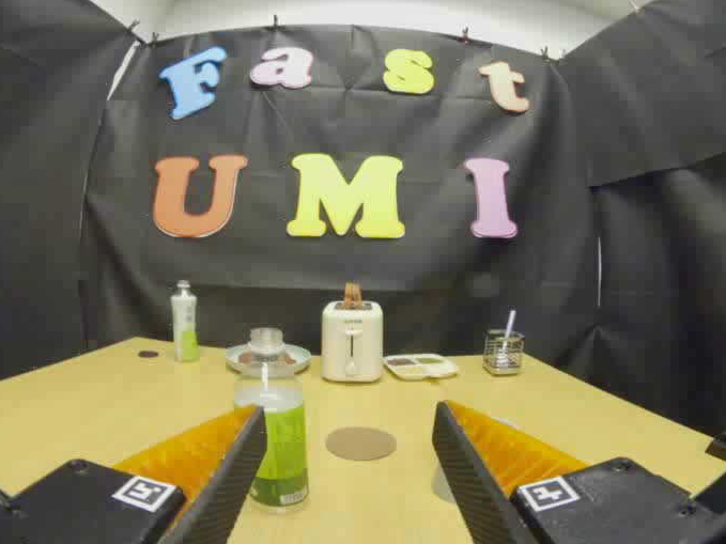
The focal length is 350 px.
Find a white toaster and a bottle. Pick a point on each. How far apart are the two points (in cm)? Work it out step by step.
White toaster: at (353, 323), depth ≈ 68.1 cm
Bottle: at (267, 389), depth ≈ 24.6 cm
Gap across the image ≈ 7.6 cm
Depth gap = 68.1 - 24.6 = 43.5 cm
Distance = √(gap across the image² + depth gap²) = √(7.6² + 43.5²) = 44.2 cm
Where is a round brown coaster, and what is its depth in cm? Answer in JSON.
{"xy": [358, 443], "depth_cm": 40.1}
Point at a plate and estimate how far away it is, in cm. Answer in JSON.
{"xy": [296, 352], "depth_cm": 84.3}
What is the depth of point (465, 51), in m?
1.027
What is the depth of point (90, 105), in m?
0.824
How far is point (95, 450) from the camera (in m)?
0.267
